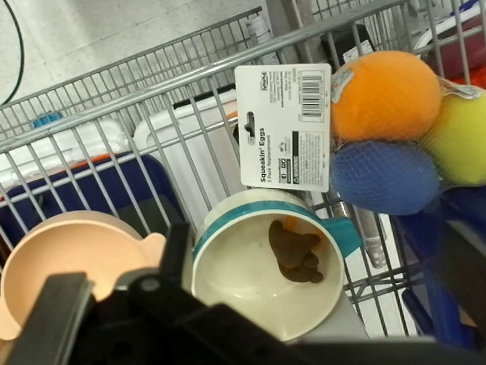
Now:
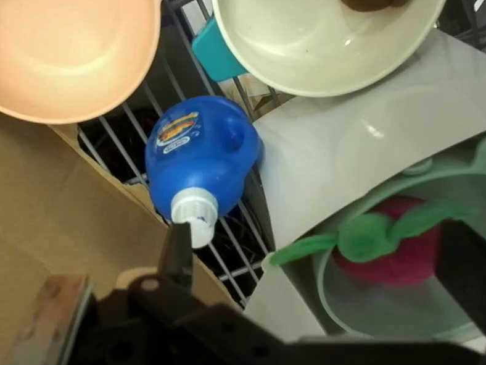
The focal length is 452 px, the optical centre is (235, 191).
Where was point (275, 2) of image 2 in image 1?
[235, 265]
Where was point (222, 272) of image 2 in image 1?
out of view
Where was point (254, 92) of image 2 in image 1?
hidden
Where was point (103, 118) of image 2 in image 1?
hidden
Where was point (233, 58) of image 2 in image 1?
hidden
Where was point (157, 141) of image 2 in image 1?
hidden
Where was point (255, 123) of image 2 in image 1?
hidden
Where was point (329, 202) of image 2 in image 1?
out of view
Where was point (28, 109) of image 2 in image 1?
hidden
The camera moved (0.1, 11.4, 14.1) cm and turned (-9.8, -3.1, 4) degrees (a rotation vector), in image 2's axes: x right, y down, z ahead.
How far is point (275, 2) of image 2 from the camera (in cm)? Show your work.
Same point in image 1: (235, 265)
Lens distortion: small
Corrected for the turn = (235, 265) rotated by (9.8, 3.1, -4) degrees = (262, 186)
Disparity in y = 186 − 2 = 184 px
Pixels from centre = 186 − 191 = -5 px
Depth = (focal length × move down − pixels from centre × move ahead) / disparity = (452 × 11.4 − (-5) × 14.1) / 184 = (5152.8 − (-70.5)) / 184 = 5223.3 / 184 = 28.4 cm
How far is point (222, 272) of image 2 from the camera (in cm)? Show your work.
Same point in image 1: out of view, so can't triangulate
Depth ≈ 40.6 cm
